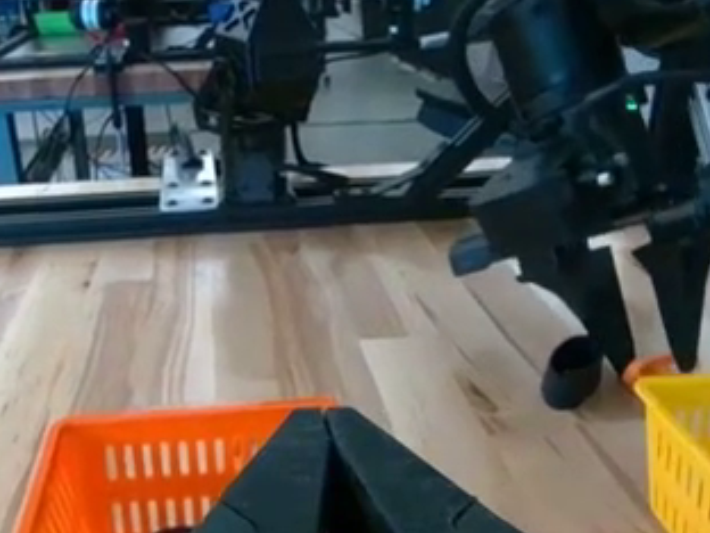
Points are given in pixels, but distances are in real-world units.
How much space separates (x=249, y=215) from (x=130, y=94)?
1.102 m

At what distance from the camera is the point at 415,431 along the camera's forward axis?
0.367 metres

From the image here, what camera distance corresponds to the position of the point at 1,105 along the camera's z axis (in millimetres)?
1540

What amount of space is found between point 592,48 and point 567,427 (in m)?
0.183

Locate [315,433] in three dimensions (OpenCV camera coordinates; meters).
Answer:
(-0.005, 0.021, 0.093)

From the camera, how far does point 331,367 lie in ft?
1.382

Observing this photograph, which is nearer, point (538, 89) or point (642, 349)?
point (538, 89)

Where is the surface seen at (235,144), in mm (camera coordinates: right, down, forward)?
(-101, -100, 612)

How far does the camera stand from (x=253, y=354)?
0.433 m

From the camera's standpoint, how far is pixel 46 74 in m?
1.553

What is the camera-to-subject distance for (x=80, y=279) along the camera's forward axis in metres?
0.532

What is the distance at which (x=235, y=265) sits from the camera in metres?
0.559

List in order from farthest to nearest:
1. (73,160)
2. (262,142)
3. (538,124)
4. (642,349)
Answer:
(73,160)
(262,142)
(642,349)
(538,124)

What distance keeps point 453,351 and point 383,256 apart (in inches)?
5.96

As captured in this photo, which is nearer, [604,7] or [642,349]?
[604,7]

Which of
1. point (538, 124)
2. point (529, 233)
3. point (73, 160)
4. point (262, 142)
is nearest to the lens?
point (529, 233)

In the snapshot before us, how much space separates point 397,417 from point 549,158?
0.144 meters

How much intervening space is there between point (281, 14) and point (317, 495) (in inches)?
21.04

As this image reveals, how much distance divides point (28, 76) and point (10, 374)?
132.6 cm

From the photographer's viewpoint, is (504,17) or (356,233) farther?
(356,233)

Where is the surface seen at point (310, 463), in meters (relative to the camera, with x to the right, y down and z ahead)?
(-0.005, 0.022, 0.083)

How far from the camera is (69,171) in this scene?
2.610m

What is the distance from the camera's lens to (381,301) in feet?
1.651
